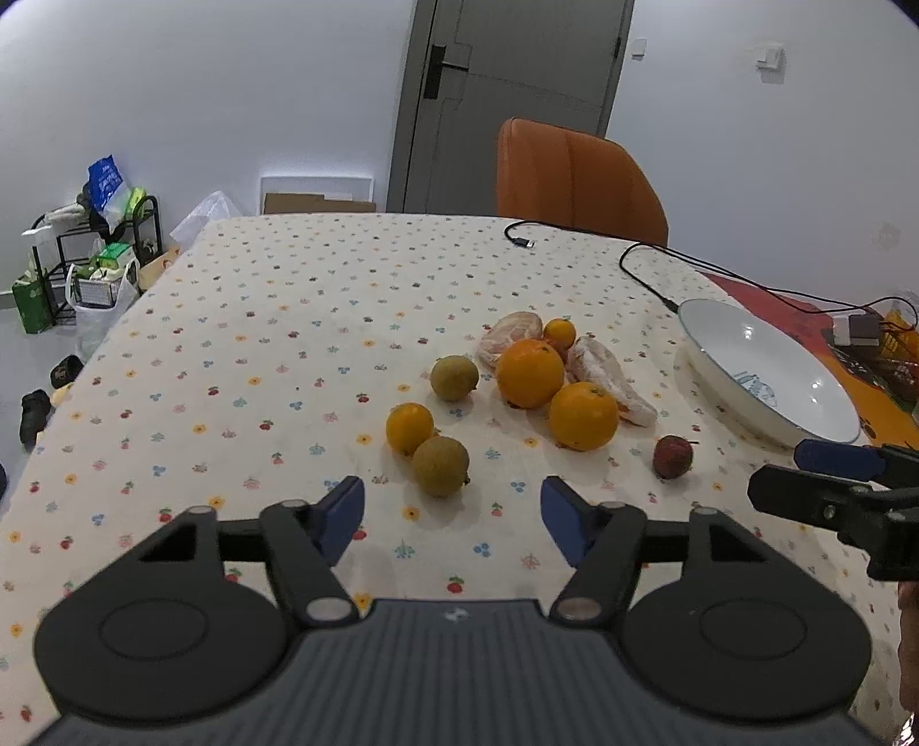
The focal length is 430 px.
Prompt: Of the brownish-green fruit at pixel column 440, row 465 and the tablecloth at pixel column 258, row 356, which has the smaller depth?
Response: The nearer one is the brownish-green fruit.

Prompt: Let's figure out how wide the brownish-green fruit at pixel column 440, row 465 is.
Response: Roughly 2.6 centimetres.

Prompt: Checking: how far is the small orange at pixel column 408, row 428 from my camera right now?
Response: I'd say 19.8 centimetres.

